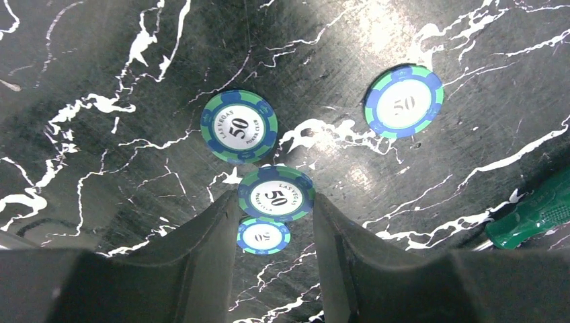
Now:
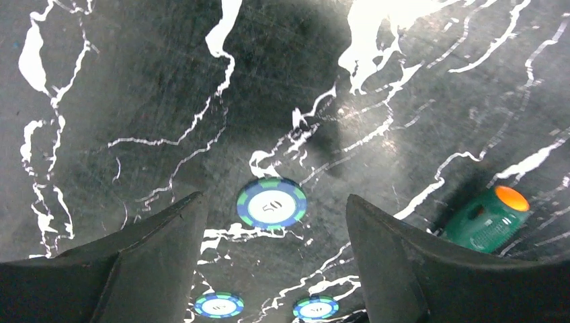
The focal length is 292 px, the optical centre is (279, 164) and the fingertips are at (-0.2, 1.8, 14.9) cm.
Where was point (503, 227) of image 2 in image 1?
out of view
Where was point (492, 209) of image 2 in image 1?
out of view
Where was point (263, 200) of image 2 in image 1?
[401, 91]
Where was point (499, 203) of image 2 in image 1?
out of view
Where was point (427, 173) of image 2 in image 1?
[559, 114]
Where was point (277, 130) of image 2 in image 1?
[462, 9]
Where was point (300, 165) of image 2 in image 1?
[458, 59]
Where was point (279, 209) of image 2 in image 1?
[408, 111]
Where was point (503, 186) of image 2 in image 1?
out of view
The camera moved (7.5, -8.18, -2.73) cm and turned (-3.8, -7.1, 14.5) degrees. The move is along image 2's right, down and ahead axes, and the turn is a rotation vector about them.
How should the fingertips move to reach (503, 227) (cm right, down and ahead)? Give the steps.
Match in image 1: out of view, so can't triangulate
Depth by eye: about 15.7 cm
Right of the camera: about 12.2 cm
Down from the camera: about 3.5 cm
Offset = (right, down, depth) - fingertips = (12.2, 3.5, 15.7) - (-0.2, 1.8, 14.9) = (12.4, 1.7, 0.8) cm
Would the fingertips close on that exact spot? no
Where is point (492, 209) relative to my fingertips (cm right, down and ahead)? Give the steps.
Match in image 1: out of view, so can't triangulate
Depth by eye: about 15.6 cm
Right of the camera: about 11.5 cm
Down from the camera: about 2.5 cm
Offset = (right, down, depth) - fingertips = (11.5, 2.5, 15.6) - (-0.2, 1.8, 14.9) = (11.7, 0.7, 0.7) cm
Would the fingertips close on that exact spot? no
